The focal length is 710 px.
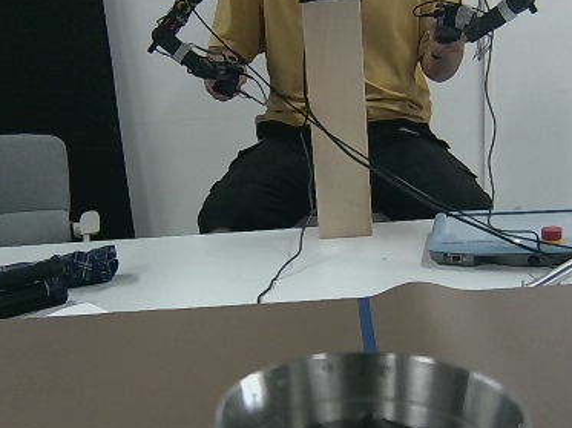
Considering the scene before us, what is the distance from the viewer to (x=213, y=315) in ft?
2.083

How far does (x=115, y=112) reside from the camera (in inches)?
92.14

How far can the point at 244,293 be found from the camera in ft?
3.290

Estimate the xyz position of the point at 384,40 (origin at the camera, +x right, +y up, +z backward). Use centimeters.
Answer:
(22.0, 38.6, -162.1)

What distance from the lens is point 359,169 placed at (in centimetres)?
122.2

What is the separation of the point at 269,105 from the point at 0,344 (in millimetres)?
1212

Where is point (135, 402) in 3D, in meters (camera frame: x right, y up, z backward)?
(-0.102, -0.128, -0.481)

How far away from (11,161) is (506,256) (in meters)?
1.731

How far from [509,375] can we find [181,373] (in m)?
0.234

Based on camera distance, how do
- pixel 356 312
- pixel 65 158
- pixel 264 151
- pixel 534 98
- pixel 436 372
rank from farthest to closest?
1. pixel 534 98
2. pixel 65 158
3. pixel 264 151
4. pixel 356 312
5. pixel 436 372

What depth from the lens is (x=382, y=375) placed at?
270 millimetres

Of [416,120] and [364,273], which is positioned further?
[416,120]

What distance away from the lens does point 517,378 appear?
46.5cm

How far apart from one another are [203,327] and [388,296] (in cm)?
16.6

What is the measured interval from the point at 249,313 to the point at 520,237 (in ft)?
1.766

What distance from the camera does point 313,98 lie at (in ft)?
3.948

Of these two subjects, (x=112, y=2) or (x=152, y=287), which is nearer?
(x=152, y=287)

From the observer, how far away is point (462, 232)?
109.8cm

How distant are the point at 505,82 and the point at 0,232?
5.634 feet

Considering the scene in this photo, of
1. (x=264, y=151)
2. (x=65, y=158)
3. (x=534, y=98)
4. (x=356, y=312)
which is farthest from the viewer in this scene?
(x=534, y=98)

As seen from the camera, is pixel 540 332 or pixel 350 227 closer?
pixel 540 332

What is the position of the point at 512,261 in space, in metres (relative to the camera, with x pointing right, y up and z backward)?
(0.325, -0.068, -1.010)

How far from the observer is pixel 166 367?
53.3 centimetres
